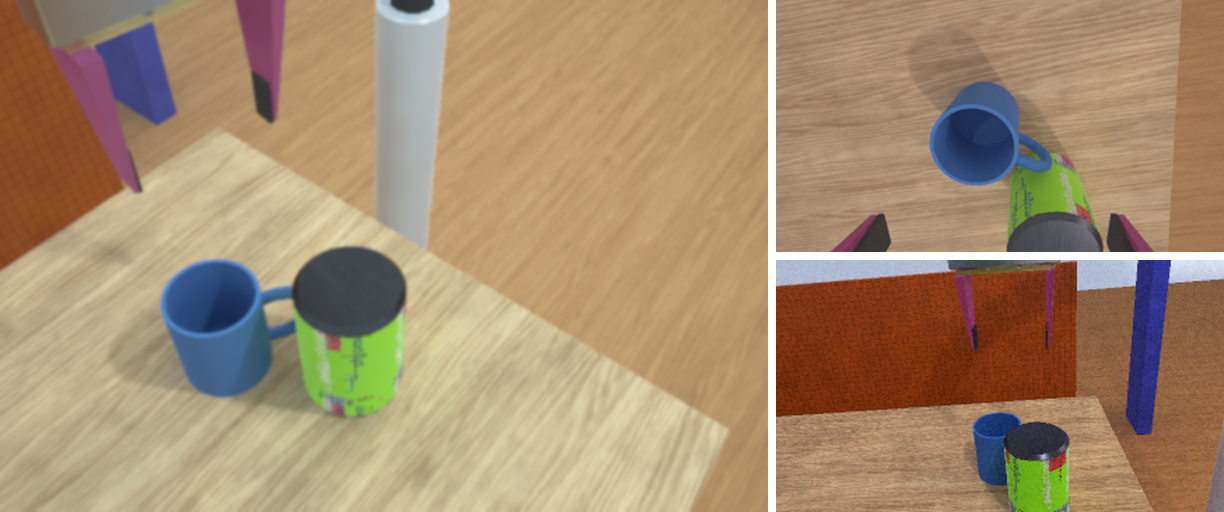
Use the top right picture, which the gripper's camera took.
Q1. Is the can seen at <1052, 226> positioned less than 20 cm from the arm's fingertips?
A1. Yes

